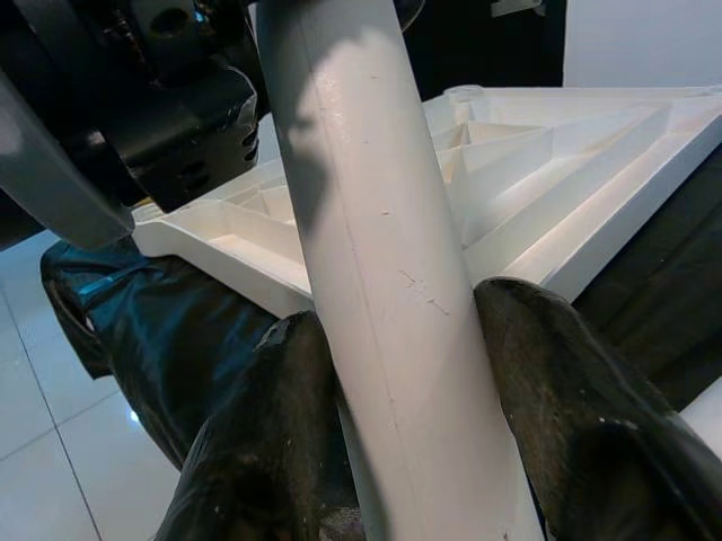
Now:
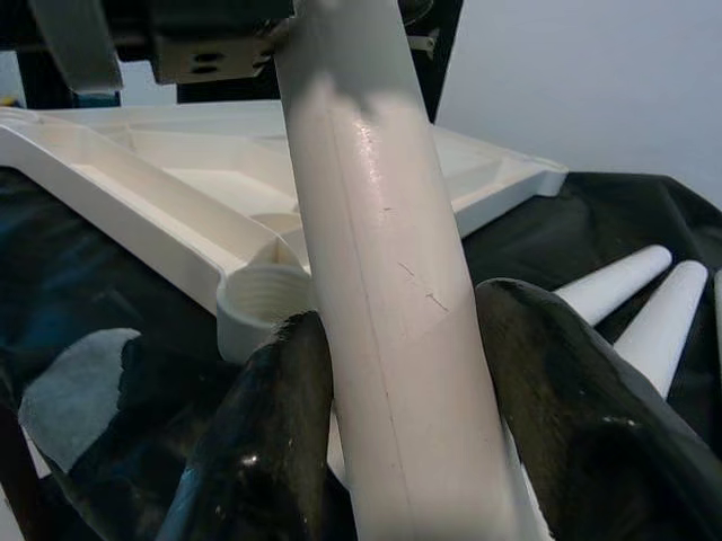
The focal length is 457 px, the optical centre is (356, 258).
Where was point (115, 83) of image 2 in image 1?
moved
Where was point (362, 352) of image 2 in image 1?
moved
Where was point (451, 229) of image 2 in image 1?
moved
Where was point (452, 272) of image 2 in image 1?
moved
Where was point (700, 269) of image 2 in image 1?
out of view
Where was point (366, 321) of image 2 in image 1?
moved
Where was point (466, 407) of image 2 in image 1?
moved
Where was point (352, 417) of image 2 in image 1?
moved
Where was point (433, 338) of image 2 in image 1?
moved
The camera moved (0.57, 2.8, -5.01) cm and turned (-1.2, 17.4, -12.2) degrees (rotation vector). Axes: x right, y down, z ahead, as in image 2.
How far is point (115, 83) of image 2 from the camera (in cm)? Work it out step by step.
Same point in image 1: it moved, so can't triangulate
Depth ≈ 7.6 cm
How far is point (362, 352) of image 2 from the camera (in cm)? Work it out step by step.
Same point in image 1: it moved, so can't triangulate
Depth ≈ 8.6 cm
